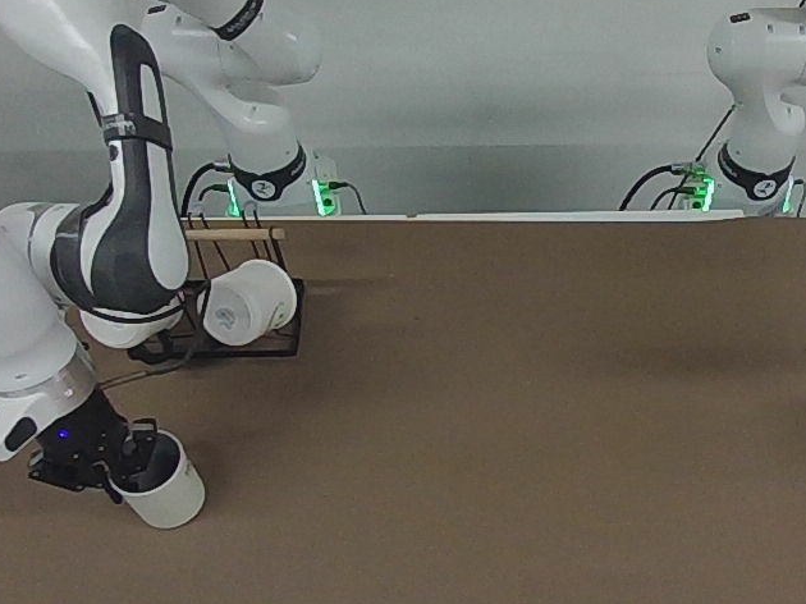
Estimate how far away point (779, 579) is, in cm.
90.9
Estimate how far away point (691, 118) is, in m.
1.85
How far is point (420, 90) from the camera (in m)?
1.76
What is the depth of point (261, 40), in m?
1.06
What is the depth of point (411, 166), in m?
1.94
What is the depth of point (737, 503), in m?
0.97
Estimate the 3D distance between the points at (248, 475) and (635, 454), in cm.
48.6
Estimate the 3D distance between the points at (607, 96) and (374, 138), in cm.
55.4
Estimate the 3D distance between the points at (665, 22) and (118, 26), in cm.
123.2
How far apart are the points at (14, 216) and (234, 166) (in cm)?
59.9
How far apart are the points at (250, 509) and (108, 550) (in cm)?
16.3
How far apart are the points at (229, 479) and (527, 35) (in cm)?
115.5
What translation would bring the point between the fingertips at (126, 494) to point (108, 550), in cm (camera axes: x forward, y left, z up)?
1.7, 2.9, -6.8
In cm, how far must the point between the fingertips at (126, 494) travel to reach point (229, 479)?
11.7
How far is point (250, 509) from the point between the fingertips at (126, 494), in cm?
13.7
